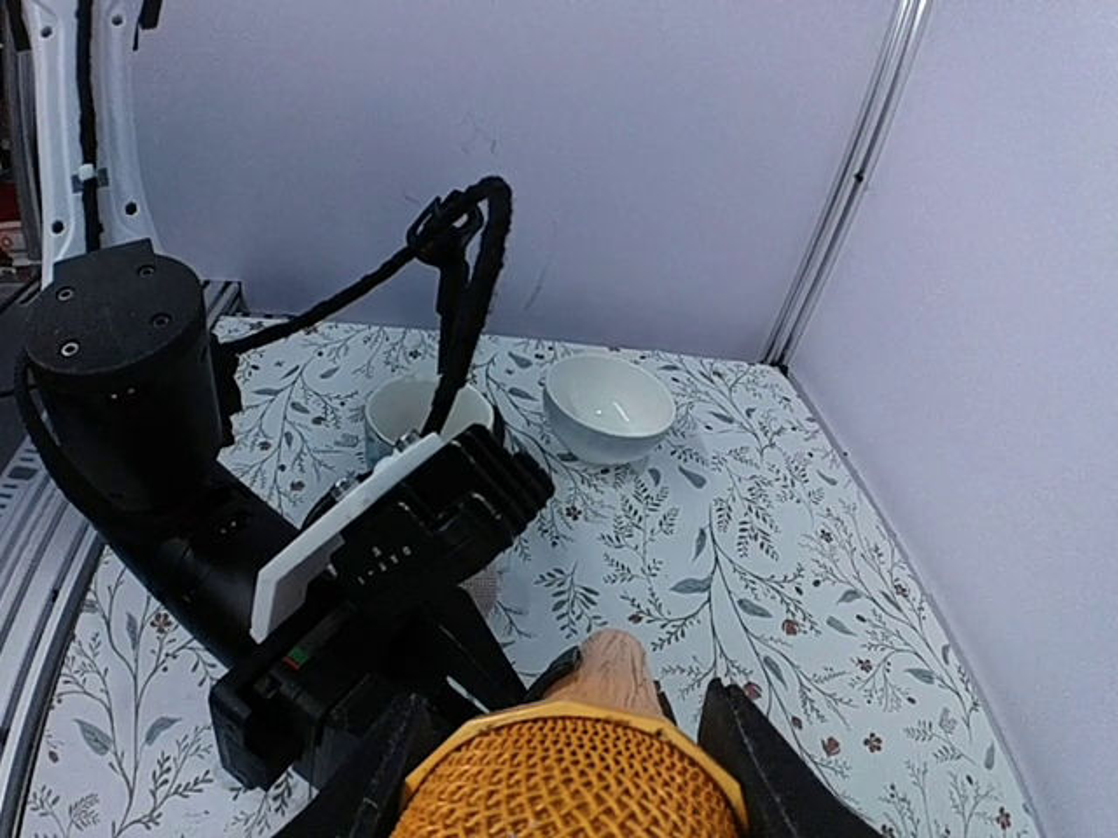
The white bowl at x=612, y=411 has a width of 11.1 centimetres.
